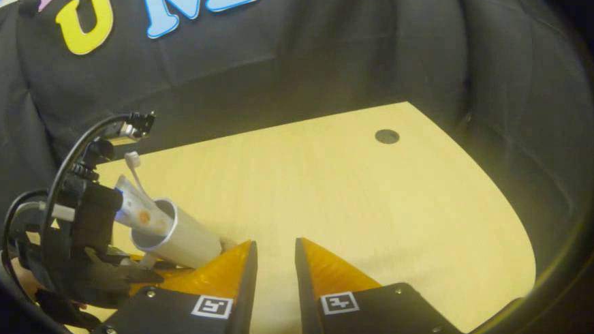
Depth to pixel (286, 202), please. Answer in m. A rough figure will do. Return JSON.
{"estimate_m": 0.36}

What's the depth to the cup @ (182, 234)? Answer in m. A rough figure will do. Return JSON.
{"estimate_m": 0.21}

What's the camera depth reading for pixel (291, 62)? Answer in m. A rough figure will do. Return JSON.
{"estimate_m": 0.48}

How far away from the viewer does the pale wooden worktop @ (352, 197) sit? Answer in m. A rough figure will do. Return JSON.
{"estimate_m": 0.34}

What distance separates pixel (95, 80) from the camera? Answer in m. A rough figure will do. Return JSON.
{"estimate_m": 0.46}

